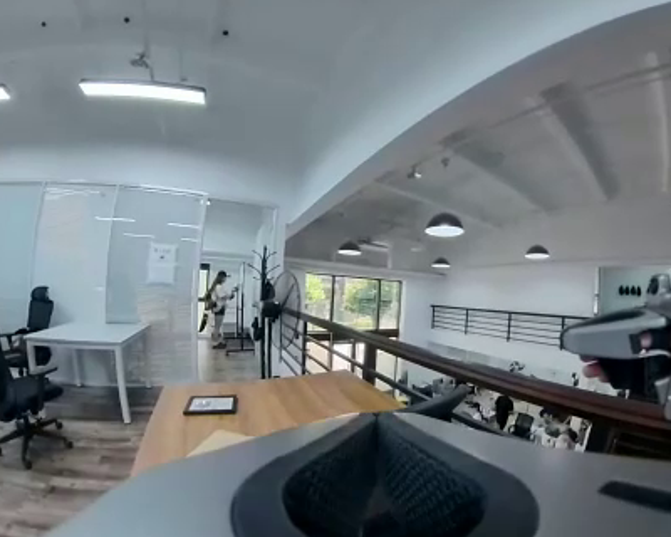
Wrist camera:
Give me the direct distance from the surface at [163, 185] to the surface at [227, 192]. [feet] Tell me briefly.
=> Straight line: 2.6 ft.
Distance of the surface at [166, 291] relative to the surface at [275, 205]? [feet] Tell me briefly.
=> Straight line: 5.8 ft.
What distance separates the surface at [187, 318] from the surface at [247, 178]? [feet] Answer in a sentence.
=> That's roughly 6.4 ft.
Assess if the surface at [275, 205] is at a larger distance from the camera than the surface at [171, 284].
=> Yes.
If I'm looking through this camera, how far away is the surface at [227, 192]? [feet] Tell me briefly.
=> Looks like 10.7 ft.
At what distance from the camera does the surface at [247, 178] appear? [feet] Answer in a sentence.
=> That's 11.1 ft.
